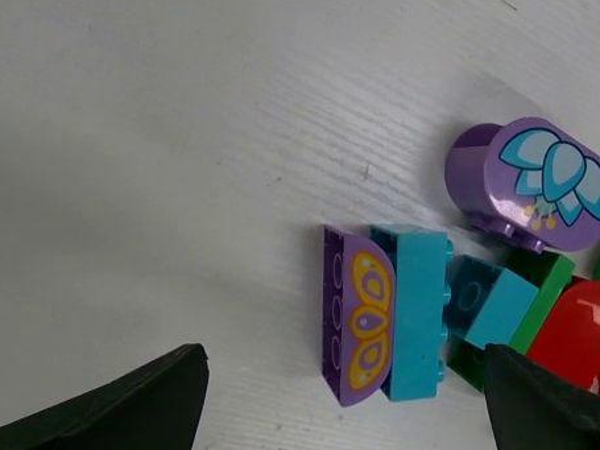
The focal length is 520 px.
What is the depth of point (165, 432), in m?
0.120
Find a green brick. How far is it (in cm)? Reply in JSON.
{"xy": [549, 271], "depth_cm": 20.2}
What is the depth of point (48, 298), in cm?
18.0
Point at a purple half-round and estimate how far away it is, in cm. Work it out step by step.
Location: (496, 165)
Edges: (499, 234), (565, 134)
Span in the image = √((565 − 499)² + (234 − 134)²) = 120 px
Actual span ≈ 4.3 cm
Distance from the camera = focal length × actual span / span in the image = 520 × 4.3 / 120 = 18.6 cm
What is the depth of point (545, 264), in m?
0.206
